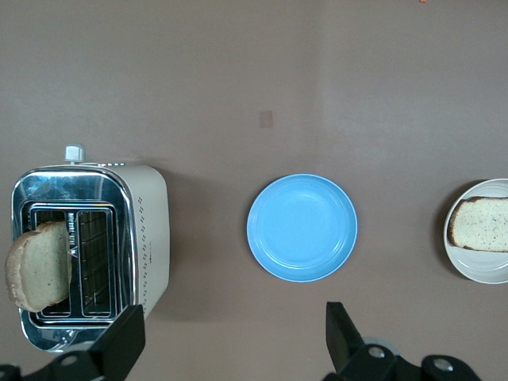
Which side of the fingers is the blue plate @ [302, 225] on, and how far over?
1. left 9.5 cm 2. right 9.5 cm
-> 2. right 9.5 cm
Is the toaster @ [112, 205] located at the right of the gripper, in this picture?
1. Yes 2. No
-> 2. No
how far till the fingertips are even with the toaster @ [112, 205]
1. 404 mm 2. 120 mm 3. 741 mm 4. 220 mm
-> 4. 220 mm
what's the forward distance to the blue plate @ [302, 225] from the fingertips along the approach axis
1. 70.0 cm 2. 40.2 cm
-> 2. 40.2 cm
